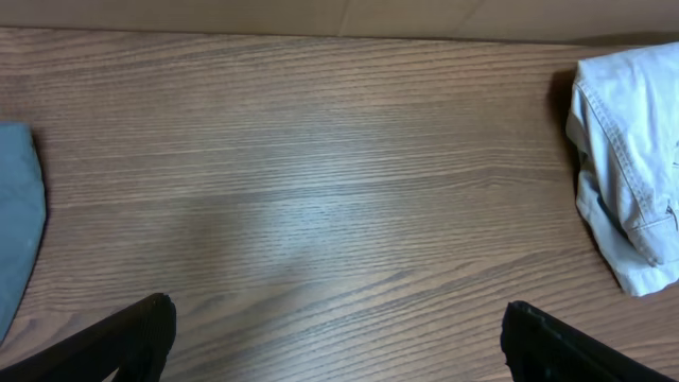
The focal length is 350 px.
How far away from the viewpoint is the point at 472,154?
15.35 inches

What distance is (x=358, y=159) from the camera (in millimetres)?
360

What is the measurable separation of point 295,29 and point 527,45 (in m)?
0.291

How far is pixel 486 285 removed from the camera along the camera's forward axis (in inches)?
14.66

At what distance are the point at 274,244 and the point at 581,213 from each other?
1.182 ft

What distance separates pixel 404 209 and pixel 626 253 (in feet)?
0.862

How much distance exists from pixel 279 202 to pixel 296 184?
0.080 feet

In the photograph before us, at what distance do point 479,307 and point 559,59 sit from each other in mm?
328

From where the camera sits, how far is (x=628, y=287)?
0.395m

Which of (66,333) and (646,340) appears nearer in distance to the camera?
(66,333)

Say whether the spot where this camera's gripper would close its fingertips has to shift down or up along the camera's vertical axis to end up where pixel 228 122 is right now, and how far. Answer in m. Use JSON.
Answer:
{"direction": "up", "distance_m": 0.102}

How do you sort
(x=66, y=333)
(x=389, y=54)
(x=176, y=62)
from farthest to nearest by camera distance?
1. (x=389, y=54)
2. (x=176, y=62)
3. (x=66, y=333)

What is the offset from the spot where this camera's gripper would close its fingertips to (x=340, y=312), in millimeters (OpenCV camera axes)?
(-1, 84, 240)

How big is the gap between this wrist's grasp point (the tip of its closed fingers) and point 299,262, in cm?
24.4

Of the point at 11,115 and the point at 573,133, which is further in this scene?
the point at 573,133

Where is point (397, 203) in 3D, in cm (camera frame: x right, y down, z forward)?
(5.9, 1.2, 36.3)

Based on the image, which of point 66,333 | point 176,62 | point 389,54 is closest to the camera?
point 66,333

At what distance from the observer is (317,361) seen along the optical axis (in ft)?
1.066

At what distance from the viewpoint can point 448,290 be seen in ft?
1.188

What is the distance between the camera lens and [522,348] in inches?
3.38

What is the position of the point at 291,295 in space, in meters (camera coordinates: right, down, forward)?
(-0.048, 0.099, 0.328)

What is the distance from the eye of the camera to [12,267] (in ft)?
0.889

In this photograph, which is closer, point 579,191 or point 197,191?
point 197,191

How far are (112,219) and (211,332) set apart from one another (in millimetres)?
134

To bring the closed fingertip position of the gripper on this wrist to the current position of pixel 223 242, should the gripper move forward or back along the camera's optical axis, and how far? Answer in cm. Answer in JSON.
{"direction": "forward", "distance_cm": 22.6}

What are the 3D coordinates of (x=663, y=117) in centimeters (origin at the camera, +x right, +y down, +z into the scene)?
(34.4, -8.0, 36.5)

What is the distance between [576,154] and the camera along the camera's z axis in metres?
0.421
